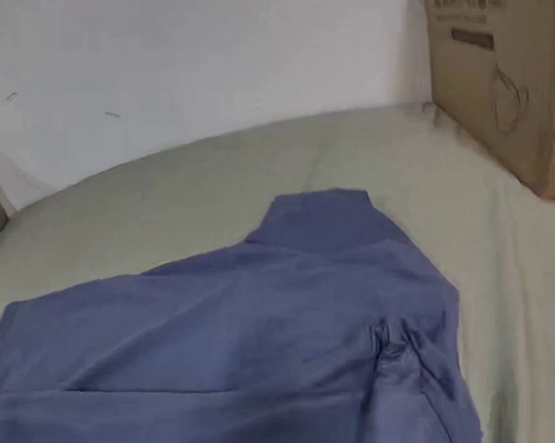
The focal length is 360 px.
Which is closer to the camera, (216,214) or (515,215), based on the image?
(515,215)

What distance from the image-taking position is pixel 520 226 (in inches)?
15.43

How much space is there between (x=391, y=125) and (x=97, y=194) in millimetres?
769

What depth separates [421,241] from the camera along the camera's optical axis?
402mm

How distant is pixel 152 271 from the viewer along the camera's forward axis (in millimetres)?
470

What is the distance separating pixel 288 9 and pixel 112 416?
968 millimetres

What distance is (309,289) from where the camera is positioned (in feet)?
1.164

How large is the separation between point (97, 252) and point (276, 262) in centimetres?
37.2

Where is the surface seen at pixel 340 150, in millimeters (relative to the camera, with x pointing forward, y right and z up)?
(708, 123, 145)

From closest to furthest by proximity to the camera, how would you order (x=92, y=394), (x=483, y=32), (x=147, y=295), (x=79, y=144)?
(x=92, y=394) → (x=147, y=295) → (x=483, y=32) → (x=79, y=144)

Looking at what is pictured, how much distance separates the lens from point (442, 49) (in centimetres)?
78.3

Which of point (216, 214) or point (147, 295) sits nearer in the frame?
point (147, 295)

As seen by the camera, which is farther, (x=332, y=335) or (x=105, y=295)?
(x=105, y=295)

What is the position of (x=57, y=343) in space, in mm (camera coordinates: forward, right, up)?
(387, -290, -141)

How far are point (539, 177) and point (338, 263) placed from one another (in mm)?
358

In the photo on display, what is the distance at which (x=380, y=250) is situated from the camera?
0.379m

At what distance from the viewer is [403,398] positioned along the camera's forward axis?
0.195 metres

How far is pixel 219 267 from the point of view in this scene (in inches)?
16.76

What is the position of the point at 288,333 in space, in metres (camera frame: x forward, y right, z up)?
(0.312, 0.010, -0.102)

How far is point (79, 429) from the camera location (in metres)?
0.241

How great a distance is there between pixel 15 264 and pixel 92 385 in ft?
1.871

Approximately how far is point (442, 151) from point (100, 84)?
949mm

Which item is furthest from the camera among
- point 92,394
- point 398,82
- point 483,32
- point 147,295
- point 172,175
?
point 398,82
